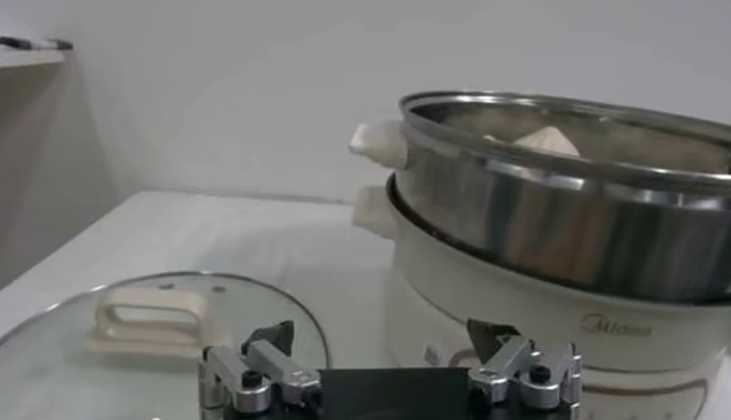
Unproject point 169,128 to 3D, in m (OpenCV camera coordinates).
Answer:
(-0.309, -0.127, 0.683)

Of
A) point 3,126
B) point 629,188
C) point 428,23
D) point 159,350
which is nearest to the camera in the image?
point 629,188

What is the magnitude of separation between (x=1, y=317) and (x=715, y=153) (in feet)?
2.176

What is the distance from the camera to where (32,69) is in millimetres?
646

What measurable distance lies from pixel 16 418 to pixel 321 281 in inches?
11.46

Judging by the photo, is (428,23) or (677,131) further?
(428,23)

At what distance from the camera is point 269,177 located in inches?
28.00

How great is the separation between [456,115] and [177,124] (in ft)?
1.513

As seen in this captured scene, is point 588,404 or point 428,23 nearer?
point 588,404

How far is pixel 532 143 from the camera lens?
0.416m

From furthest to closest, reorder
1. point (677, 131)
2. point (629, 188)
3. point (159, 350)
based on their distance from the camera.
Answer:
point (677, 131)
point (159, 350)
point (629, 188)

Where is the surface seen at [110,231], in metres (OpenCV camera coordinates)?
(-0.341, 0.029, 0.571)

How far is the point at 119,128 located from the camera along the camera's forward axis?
683 millimetres

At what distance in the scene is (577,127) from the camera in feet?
1.462

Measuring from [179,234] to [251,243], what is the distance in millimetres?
101

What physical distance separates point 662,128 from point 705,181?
9.78 inches

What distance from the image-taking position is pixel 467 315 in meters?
0.295

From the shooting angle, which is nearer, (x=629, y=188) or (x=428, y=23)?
(x=629, y=188)

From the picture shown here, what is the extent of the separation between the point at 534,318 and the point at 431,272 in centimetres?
7.7

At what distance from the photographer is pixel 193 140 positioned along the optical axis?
690mm

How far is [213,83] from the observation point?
0.657 m

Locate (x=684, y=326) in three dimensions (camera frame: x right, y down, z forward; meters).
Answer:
(0.183, 0.067, 0.247)

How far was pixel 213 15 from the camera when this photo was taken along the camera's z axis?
2.041 ft
